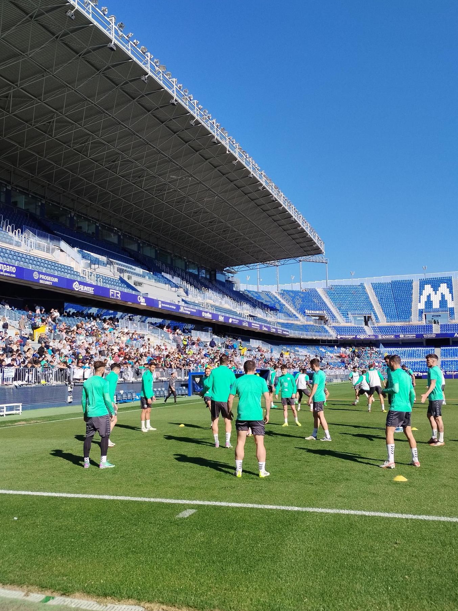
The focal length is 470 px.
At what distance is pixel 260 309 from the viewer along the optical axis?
67.3 meters

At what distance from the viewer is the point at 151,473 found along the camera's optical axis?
26.8 ft

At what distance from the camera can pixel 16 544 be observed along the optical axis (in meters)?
4.91

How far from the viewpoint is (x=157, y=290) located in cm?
4458

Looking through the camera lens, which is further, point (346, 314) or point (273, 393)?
point (346, 314)

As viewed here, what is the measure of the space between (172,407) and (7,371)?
7.42m

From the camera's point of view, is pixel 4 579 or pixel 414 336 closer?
pixel 4 579

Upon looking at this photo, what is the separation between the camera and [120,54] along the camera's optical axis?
24322 mm

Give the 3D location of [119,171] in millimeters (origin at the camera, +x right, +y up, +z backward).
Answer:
(-8368, 10293, -36109)

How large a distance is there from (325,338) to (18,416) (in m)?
56.9

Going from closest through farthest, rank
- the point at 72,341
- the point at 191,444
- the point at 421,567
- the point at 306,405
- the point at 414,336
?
the point at 421,567, the point at 191,444, the point at 306,405, the point at 72,341, the point at 414,336

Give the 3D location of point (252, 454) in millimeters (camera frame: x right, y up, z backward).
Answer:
(480, -3080, -9790)

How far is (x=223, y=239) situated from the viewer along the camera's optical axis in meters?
53.7

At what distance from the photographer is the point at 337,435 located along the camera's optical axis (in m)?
12.7

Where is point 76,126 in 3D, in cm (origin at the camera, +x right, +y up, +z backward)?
(-955, 1124, -2966)

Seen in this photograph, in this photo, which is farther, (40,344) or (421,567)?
(40,344)

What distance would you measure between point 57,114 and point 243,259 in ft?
118

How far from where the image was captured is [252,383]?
7623mm

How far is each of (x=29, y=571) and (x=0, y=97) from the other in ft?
92.2

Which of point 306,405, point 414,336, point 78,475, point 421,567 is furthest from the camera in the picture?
point 414,336

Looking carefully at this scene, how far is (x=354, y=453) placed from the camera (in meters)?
9.89

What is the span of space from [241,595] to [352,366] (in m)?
60.8

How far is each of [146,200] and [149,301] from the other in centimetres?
954
